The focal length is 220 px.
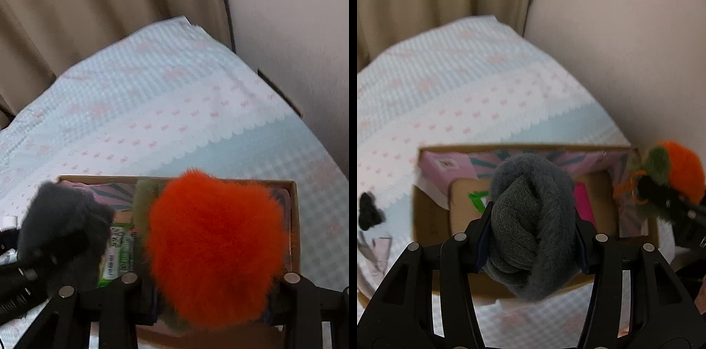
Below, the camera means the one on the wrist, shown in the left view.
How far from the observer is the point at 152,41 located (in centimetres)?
54.7

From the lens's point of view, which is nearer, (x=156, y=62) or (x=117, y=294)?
(x=117, y=294)

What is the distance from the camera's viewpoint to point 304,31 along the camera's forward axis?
333mm

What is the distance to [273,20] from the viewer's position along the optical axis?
41.6cm

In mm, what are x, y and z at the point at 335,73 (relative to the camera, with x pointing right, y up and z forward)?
(321, 218, 313)

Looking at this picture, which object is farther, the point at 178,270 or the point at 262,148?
the point at 262,148

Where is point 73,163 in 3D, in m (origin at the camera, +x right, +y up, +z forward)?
(-0.232, 0.025, 0.451)

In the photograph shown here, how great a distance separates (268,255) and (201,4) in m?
0.87

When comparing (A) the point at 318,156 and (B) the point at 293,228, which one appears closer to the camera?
(B) the point at 293,228

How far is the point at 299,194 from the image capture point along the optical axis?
0.27 m

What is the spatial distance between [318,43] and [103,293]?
520mm

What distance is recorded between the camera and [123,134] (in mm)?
432

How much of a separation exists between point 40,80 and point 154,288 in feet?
3.12

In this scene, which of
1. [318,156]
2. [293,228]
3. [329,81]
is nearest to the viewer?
[293,228]

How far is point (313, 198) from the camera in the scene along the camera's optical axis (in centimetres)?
25.7

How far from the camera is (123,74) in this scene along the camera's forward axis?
1.717 feet

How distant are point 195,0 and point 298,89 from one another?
1.698 feet

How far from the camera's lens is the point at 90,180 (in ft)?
0.86

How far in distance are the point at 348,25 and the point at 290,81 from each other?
29.0cm

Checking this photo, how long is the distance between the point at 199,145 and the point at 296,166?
0.533 ft

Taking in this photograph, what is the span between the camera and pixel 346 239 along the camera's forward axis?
21.2 centimetres

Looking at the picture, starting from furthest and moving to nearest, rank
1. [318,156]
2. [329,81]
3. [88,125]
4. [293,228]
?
[88,125] → [329,81] → [318,156] → [293,228]

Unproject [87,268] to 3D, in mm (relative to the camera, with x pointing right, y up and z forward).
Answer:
(-56, -56, 116)
